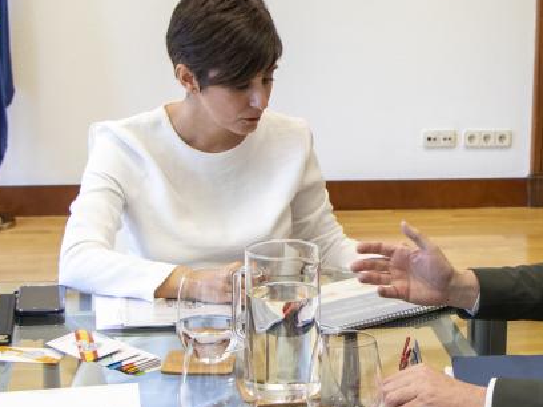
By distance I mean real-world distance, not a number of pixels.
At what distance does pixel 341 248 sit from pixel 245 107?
0.36 m

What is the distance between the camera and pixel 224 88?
7.09 ft

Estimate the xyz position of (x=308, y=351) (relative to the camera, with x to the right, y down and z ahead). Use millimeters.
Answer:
(50, 200, 1522)

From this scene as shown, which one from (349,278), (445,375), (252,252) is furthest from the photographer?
(349,278)

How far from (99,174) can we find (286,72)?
9.79 feet

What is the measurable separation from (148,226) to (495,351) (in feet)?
2.47

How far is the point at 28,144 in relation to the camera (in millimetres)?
5187

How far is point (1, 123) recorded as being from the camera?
4.99m

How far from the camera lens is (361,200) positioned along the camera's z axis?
17.4 ft

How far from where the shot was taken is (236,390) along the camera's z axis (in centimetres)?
143

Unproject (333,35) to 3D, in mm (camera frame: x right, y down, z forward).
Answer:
(284, -775, 5138)

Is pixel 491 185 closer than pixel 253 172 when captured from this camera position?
No

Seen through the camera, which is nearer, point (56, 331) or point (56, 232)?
point (56, 331)

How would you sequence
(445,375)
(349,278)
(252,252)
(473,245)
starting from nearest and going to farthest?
(445,375) < (252,252) < (349,278) < (473,245)

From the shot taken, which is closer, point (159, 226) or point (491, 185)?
point (159, 226)

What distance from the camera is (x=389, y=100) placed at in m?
5.23

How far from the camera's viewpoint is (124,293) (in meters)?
1.97

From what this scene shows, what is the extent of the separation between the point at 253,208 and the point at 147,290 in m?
0.41

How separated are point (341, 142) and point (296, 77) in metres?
0.38

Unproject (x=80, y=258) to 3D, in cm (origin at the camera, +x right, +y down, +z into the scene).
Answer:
(-34, 10, 204)

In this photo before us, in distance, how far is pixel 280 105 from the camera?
517 centimetres

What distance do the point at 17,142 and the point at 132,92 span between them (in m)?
0.56

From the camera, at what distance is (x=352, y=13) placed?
512 centimetres
